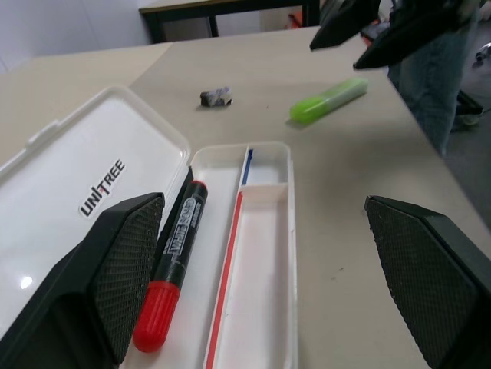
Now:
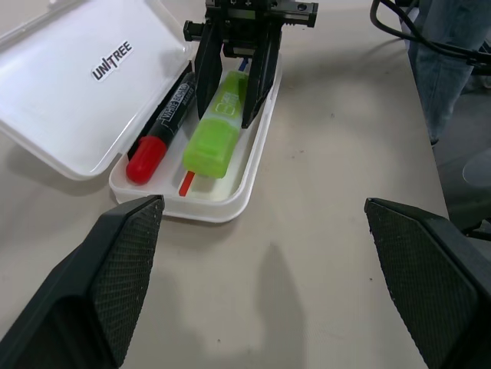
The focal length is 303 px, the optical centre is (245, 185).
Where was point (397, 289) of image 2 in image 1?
on the gripper
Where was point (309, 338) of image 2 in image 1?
out of view
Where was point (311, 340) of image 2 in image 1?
out of view
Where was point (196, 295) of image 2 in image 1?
out of view
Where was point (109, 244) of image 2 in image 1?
on the gripper
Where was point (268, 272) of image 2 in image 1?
out of view
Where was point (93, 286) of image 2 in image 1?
on the gripper
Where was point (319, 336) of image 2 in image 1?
out of view
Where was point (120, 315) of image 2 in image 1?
on the gripper
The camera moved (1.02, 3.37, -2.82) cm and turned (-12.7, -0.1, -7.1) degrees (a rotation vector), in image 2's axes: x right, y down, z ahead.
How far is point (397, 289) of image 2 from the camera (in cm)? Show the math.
In image 1: it moves with the camera, so can't triangulate
Depth ≈ 8.3 cm
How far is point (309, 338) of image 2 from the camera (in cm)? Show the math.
In image 1: out of view, so can't triangulate
Depth ≈ 14.9 cm
